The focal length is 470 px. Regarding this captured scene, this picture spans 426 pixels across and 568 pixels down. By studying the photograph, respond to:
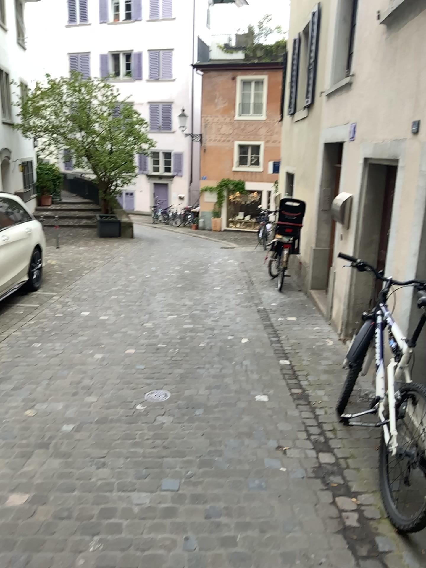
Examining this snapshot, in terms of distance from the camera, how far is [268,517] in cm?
220

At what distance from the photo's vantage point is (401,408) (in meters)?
2.48

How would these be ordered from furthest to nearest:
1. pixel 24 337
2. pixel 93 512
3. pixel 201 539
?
pixel 24 337 > pixel 93 512 > pixel 201 539

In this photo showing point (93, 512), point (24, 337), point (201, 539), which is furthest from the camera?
point (24, 337)

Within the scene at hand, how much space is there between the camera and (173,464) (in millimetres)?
2619

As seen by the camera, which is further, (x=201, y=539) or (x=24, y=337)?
(x=24, y=337)

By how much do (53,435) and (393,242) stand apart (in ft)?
10.00

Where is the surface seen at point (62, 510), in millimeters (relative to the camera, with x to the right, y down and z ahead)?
(-709, 1100, 2230)

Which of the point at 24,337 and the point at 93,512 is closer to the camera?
the point at 93,512

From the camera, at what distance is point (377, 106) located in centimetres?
367

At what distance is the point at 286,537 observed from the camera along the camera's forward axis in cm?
207

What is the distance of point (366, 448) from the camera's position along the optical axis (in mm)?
2775

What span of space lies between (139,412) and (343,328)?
2421 mm

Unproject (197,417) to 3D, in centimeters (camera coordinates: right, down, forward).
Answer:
(-10, 93, 316)

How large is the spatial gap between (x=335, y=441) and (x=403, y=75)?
2.67 meters

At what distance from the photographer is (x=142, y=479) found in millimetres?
2475

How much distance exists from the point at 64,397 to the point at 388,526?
228 cm

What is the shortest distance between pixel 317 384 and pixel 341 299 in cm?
136

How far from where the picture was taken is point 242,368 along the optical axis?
3.99 metres

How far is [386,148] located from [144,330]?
2.91 m

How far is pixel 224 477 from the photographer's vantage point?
98.4 inches

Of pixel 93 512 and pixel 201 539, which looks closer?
pixel 201 539

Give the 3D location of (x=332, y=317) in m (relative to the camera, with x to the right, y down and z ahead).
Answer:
(1.27, 0.42, 4.96)
